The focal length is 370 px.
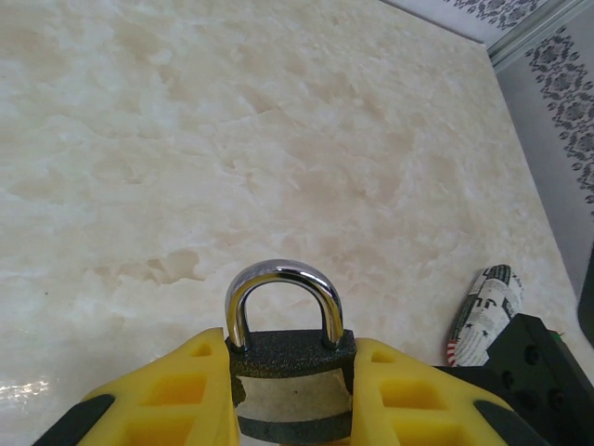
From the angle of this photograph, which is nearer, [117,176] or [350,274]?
[117,176]

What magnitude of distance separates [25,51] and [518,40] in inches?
30.55

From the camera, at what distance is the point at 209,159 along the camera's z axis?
33.4cm

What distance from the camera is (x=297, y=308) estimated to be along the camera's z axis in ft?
1.068

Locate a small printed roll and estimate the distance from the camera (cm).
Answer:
(483, 311), 38.8 cm

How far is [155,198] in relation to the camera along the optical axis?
0.981ft

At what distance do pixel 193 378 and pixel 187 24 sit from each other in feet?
1.297

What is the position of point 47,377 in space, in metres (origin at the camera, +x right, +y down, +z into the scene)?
(-0.153, 0.096, 0.228)

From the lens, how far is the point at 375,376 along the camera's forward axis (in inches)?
2.84

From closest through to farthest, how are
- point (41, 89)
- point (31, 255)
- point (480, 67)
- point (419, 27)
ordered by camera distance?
1. point (31, 255)
2. point (41, 89)
3. point (419, 27)
4. point (480, 67)

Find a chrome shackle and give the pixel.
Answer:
(285, 295)

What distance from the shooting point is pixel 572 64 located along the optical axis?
617 mm

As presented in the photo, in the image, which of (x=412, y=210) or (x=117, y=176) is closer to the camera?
(x=117, y=176)

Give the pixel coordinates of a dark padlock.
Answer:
(290, 351)

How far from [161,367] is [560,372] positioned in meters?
0.124

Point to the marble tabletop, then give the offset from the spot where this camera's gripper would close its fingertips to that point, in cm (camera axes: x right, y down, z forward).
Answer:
(279,139), offset (-1.2, -12.4, 28.6)

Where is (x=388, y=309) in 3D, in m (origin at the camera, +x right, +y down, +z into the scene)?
(0.100, 0.085, 0.372)

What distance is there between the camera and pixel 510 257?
0.503 meters

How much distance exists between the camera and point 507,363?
0.135m

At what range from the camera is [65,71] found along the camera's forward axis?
11.76 inches

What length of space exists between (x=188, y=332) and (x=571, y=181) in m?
0.663
